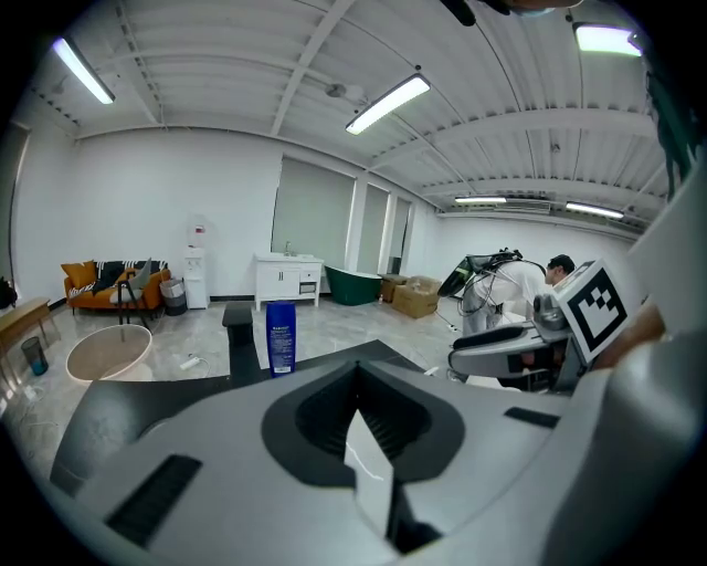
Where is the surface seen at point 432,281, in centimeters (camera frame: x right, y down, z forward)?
(148.1, -0.3, 298.3)

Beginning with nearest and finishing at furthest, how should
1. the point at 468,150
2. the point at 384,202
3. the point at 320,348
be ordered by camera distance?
the point at 320,348 < the point at 468,150 < the point at 384,202

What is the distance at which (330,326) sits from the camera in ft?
6.926

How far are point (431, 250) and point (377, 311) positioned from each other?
3.258 metres

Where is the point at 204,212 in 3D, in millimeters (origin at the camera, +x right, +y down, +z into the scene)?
(-2123, -979, 1797)

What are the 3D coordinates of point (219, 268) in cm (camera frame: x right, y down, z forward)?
(-202.5, -20.2, 209.8)

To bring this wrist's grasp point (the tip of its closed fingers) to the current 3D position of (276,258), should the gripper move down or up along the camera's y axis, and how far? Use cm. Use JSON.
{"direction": "up", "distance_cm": 37.5}

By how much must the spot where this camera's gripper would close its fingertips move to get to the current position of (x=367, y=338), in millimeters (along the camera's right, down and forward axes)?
(149, 637, 1828)

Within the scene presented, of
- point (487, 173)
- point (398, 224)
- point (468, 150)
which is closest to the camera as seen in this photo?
point (468, 150)

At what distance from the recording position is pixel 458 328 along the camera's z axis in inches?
97.42

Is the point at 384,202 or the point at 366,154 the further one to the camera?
the point at 384,202

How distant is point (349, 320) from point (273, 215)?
6.656 feet

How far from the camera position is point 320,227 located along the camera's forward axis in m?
2.985

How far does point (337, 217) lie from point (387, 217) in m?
1.310

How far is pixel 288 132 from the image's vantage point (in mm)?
1940

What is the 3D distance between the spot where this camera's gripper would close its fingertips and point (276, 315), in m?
0.218

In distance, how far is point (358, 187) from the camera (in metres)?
3.130

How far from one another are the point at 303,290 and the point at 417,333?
5.912ft

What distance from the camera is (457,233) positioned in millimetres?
4307

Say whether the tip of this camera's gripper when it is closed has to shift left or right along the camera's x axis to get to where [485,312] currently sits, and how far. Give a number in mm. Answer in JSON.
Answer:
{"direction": "right", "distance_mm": 1012}

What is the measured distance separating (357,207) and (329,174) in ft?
2.770

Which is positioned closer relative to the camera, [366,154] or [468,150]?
[468,150]

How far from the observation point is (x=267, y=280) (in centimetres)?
215.4

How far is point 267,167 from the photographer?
2138 mm

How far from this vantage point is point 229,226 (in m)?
2.055

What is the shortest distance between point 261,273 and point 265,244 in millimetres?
617

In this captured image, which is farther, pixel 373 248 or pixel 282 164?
pixel 373 248
